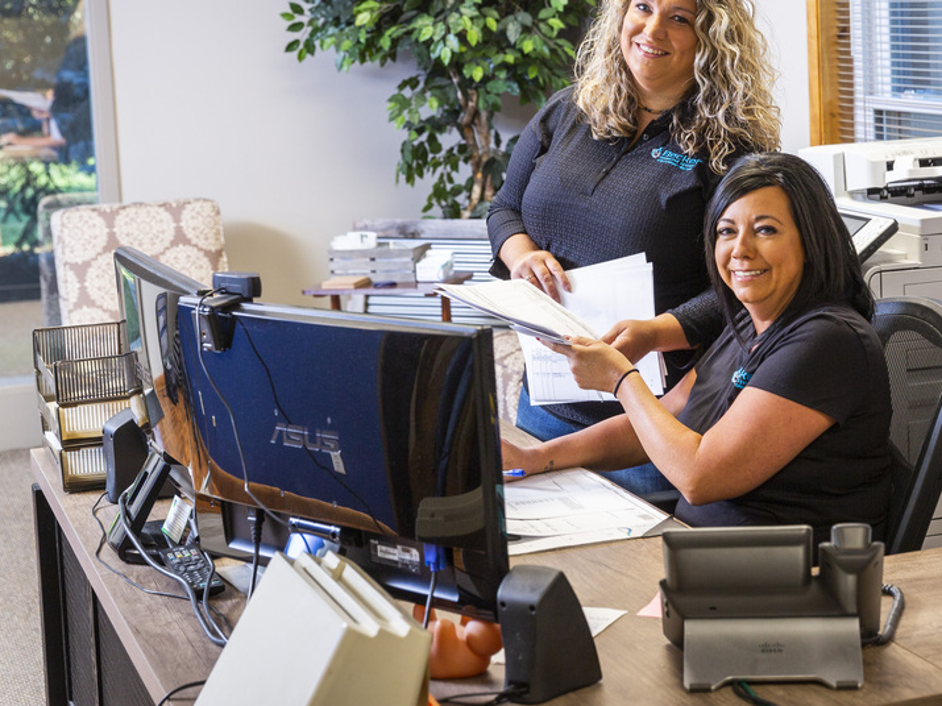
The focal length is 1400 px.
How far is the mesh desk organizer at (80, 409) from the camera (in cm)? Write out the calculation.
Edges: (77, 325), (101, 487)
Real size ≈ 26.6 cm
Apparent size = √((101 - 77)² + (487 - 325)²) = 164 px
Distance = focal length · real size / apparent size = 1400 · 26.6 / 164 = 227.1 cm
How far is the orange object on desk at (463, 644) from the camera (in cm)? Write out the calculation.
Edges: (430, 648), (502, 648)
Real size ≈ 7.7 cm
Apparent size = 502 - 430 = 72 px
Distance = focal length · real size / apparent size = 1400 · 7.7 / 72 = 149.7 cm
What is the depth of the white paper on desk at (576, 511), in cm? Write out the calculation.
Edges: (508, 538), (668, 514)
Real size ≈ 23.0 cm
Apparent size = √((668 - 508)² + (538 - 514)²) = 162 px
Distance = focal length · real size / apparent size = 1400 · 23.0 / 162 = 198.8 cm
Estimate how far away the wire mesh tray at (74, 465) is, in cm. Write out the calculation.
Edges: (47, 445), (102, 445)
Real size ≈ 9.0 cm
Apparent size = 102 - 47 = 55 px
Distance = focal length · real size / apparent size = 1400 · 9.0 / 55 = 229.1 cm
